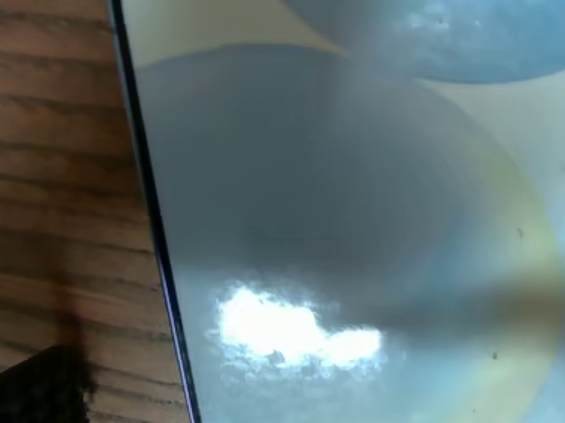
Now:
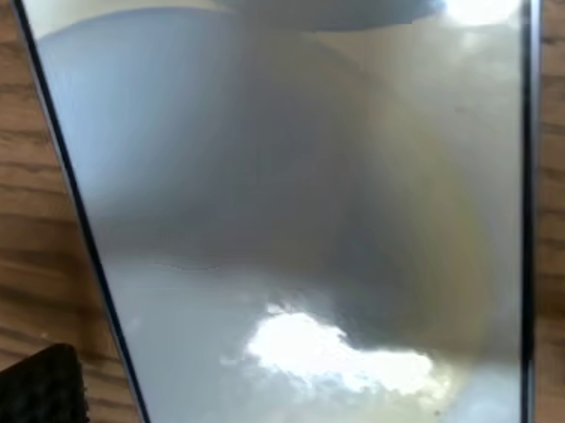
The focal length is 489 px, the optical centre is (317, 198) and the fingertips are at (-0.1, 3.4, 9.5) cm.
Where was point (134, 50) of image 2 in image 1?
[239, 85]
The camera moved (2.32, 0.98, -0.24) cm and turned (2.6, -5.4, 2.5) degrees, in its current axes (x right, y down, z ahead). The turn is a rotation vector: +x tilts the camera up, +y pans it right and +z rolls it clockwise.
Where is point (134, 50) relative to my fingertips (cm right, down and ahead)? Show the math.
In image 1: (239, 85)
Lens distortion: small
With the camera's turn undone = (239, 85) rotated by (-2.6, 5.4, -2.5) degrees = (282, 112)
Parallax in x = 282 - 134 = 148 px
Pixels from centre = 282 - 317 = -35 px
Depth = (focal length * move right - pixels from centre * move ahead) / parallax = (489 * 2.32 - (-35) * (-0.24)) / 148 = (1134.48 - 8.4) / 148 = 1126.08 / 148 = 7.6 cm
Right of the camera = (x - centre x) * depth / focal length = (134 - 317) * 7.6 / 489 = -2.8 cm
Down from the camera = (y - centre y) * depth / focal length = (50 - 198) * 7.6 / 489 = -2.3 cm
Offset = (right, down, depth) - fingertips = (-2.8, -2.3, 7.6) - (-0.1, 3.4, 9.5) = (-2.7, -5.7, -1.9) cm
Between the fingers? no
